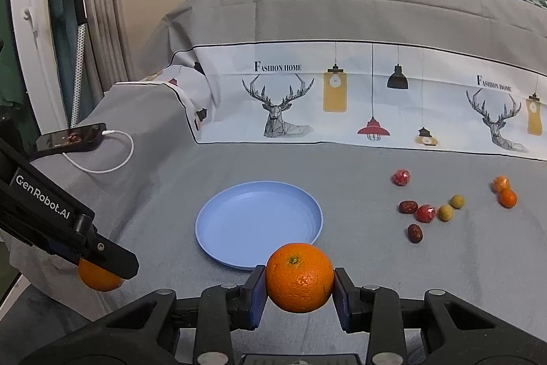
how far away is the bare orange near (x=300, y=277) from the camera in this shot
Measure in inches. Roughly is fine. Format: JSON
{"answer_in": 5}

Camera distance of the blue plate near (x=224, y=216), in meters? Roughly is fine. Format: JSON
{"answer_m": 0.48}

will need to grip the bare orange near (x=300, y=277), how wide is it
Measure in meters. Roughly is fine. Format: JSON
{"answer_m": 0.03}

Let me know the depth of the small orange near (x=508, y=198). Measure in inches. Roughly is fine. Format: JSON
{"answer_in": 19}

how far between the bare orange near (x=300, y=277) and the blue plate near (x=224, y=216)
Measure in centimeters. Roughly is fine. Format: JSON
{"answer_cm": 38}

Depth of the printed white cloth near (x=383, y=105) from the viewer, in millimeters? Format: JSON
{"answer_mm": 731}

